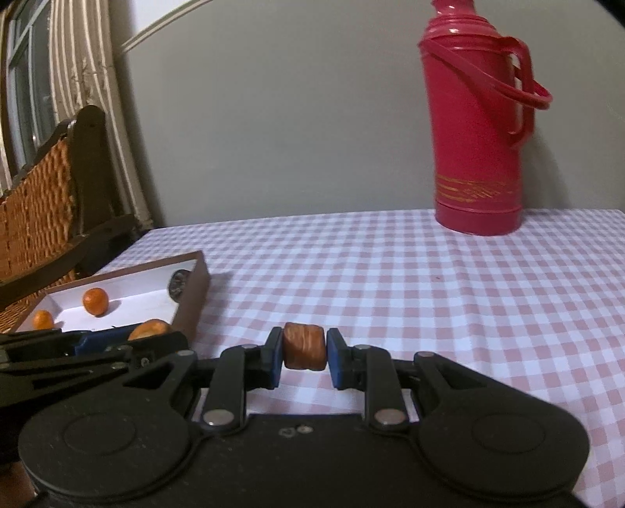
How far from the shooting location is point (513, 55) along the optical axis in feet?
0.931

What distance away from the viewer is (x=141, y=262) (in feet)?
1.625

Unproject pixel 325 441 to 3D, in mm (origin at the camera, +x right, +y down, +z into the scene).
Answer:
(4, 35, 51)

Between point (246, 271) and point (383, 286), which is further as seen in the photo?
point (246, 271)

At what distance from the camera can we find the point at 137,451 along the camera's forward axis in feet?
0.131

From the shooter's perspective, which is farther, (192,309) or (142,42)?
(142,42)

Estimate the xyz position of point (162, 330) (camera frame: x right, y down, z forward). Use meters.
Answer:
(-0.081, 0.037, 0.150)

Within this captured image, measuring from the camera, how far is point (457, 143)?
32.5cm

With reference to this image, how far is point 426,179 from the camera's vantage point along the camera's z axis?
475 millimetres

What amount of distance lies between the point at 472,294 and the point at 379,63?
406 millimetres

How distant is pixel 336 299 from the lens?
0.292 meters

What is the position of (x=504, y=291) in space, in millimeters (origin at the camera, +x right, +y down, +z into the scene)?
(200, 26, 243)

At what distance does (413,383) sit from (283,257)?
328mm

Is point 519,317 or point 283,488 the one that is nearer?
point 283,488

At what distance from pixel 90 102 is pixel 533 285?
3.277ft

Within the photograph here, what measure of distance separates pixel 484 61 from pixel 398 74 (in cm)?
18.6

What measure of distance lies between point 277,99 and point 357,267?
14.54 inches

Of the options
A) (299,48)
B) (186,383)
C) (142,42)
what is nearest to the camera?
(186,383)

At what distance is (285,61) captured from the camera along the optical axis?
1.472ft

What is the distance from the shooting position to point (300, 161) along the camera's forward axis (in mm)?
536

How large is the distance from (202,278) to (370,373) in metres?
0.302

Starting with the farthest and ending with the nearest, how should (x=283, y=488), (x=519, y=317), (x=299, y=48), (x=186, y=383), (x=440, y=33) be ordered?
(x=299, y=48), (x=440, y=33), (x=519, y=317), (x=186, y=383), (x=283, y=488)

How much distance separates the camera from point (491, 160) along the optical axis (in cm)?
30.5
